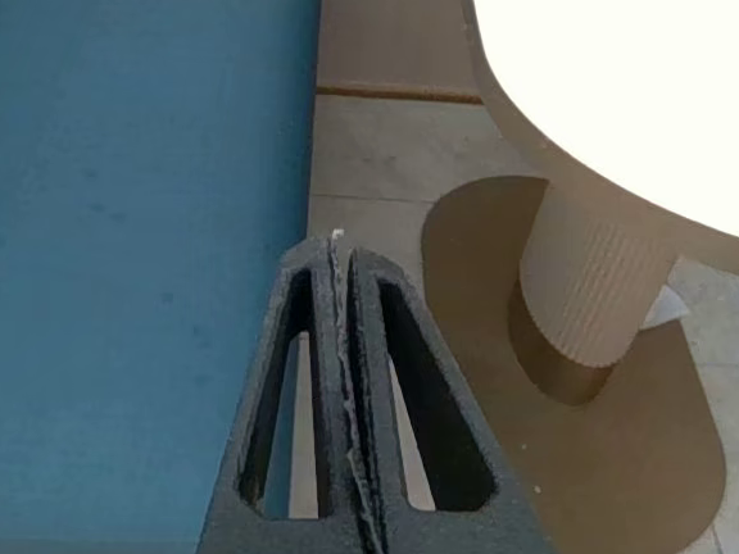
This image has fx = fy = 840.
between point (684, 441) and point (158, 136) which is further from camera point (684, 441)
between point (294, 45) and point (526, 113) which is further from camera point (294, 45)
between point (481, 37) and point (121, 218) which is further from camera point (121, 218)
How far does the camera sit from point (645, 470)? 1.161 m
In three-dimensional space, how far apart are point (158, 136) and point (645, 470)? 0.777 m
Roughly how far is point (684, 441) from point (121, 218) in the actual scene? 0.841 m
Give an estimate of the distance between point (481, 37) and point (526, 113). 0.067 m
